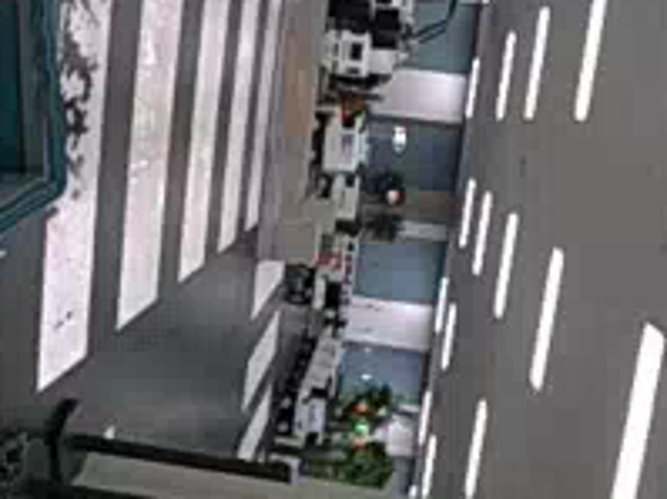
[request] Is point (x=51, y=45) nearer than 0.2 meters to the camera or not?
[reply] No.
[request] Along the viewing direction, how far away is point (x=501, y=38), in m?
[reply] 11.34 meters.
[request] How much depth separates point (x=229, y=162) from point (x=299, y=125), in m?
[reply] 2.33 meters.
[request] Along the viewing direction, how far away is point (x=377, y=51), in m?
[reply] 9.71 meters.
[request] Estimate how far from the lens point (x=434, y=282) is. Measure in m.
[reply] 13.44 meters.
[request] what's the real distance point (x=501, y=38) to point (x=51, y=45)
Measure in m.
[reply] 11.73 meters.
[request] Where along the depth axis is point (x=551, y=152), counting from the camera, in m?
[reply] 7.30 meters.
